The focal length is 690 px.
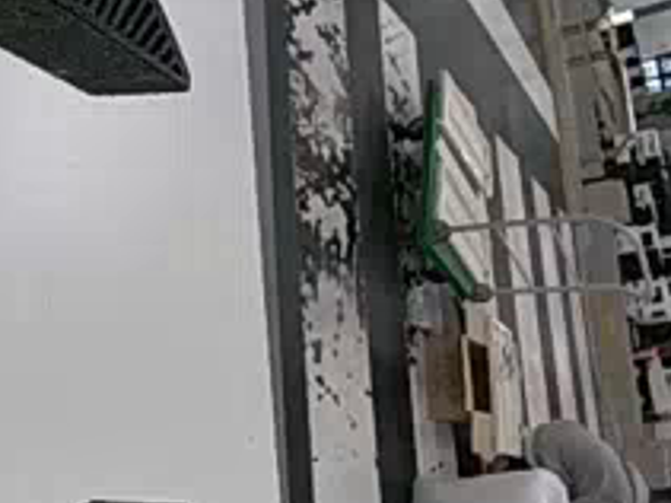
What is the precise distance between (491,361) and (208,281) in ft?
8.449

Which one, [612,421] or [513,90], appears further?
[612,421]

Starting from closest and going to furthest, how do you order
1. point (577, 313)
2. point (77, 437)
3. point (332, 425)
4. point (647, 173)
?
point (77, 437) → point (332, 425) → point (577, 313) → point (647, 173)

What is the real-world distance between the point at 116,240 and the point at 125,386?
0.322 ft

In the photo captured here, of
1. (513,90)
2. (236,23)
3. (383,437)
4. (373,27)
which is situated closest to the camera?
(236,23)

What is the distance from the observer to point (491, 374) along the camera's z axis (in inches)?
115.63

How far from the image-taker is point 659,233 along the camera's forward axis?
371.61 inches

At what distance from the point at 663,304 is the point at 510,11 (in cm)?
490.4

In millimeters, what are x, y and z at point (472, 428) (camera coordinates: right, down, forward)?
(549, 709, 2689)

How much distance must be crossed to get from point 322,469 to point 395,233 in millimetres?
1104

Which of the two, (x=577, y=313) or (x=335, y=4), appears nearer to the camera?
(x=335, y=4)

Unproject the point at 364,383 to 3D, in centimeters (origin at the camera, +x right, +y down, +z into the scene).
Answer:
(10.2, 44.7, 233.0)

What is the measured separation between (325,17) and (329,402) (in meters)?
1.401

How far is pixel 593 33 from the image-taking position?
23.410ft

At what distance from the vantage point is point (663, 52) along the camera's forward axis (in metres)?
11.700

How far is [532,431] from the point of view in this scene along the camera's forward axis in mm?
3038

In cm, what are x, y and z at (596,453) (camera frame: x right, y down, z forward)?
(112.2, 87.3, 280.5)

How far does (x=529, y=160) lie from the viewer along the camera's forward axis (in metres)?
5.320

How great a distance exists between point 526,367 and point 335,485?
253.8 cm

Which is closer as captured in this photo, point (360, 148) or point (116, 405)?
point (116, 405)

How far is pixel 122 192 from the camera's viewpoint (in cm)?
50.8

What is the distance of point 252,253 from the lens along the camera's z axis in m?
0.623

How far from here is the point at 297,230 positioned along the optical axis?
2.151m
